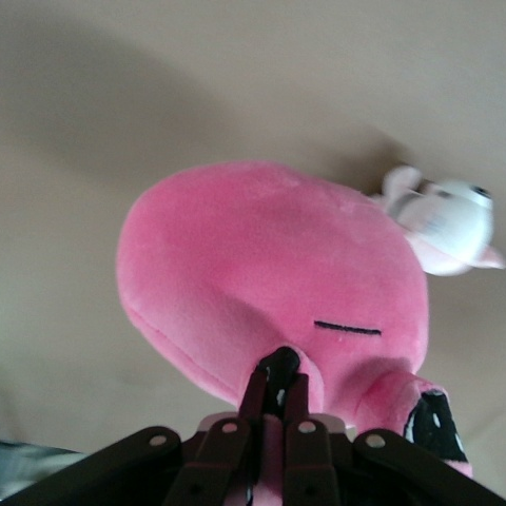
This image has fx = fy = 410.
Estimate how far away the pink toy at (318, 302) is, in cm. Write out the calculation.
Physical size ≈ 14.9 cm
Endpoints: (119, 244), (427, 334)
Size in pixels = √((427 − 119)² + (334 − 244)²) = 321 px
Depth = focal length × physical size ÷ size in pixels = 410 × 14.9 ÷ 321 = 19.0 cm
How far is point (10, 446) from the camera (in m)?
0.741
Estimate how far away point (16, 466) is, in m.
0.756
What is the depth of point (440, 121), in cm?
52.0
